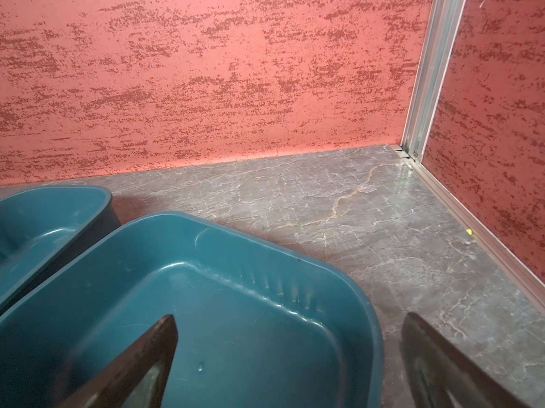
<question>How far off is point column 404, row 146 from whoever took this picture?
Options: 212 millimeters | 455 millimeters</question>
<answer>455 millimeters</answer>
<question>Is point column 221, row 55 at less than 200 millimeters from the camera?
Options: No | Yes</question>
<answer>No</answer>
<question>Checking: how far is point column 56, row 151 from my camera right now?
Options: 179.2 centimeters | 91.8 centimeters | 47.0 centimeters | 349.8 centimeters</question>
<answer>47.0 centimeters</answer>
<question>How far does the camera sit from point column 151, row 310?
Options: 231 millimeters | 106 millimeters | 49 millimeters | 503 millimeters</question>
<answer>231 millimeters</answer>
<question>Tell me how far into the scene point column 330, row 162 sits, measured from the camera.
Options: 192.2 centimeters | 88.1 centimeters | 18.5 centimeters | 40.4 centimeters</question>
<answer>40.4 centimeters</answer>
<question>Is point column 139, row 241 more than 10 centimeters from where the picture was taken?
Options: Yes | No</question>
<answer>Yes</answer>
